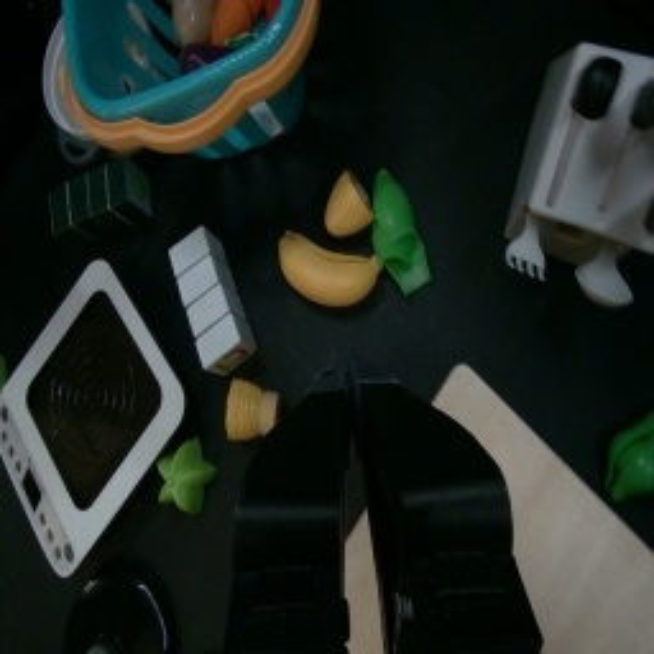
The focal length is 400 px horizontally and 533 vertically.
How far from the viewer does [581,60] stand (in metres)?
0.239

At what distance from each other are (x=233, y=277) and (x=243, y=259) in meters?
0.016

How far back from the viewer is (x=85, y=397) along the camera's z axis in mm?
366

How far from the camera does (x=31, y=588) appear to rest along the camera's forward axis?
37.3 centimetres

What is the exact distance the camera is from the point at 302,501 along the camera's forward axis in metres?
0.072

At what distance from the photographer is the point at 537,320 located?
0.994 ft

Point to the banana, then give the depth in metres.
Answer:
(328, 269), 0.324 metres

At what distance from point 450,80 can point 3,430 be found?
489mm

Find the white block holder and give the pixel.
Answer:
[586, 154]

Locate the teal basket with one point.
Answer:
(180,77)

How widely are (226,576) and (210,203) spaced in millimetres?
254

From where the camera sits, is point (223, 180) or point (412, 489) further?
point (223, 180)

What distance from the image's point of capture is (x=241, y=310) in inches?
13.80

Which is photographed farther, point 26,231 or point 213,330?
point 26,231

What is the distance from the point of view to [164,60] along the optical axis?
0.402m

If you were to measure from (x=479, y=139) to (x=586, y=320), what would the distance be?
5.40 inches

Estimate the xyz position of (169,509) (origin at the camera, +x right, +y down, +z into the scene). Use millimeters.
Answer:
(-141, 122, 353)

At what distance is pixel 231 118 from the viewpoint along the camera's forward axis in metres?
0.291

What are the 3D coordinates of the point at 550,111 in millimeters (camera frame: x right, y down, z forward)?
(146, -106, 263)

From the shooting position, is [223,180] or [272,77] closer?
[272,77]
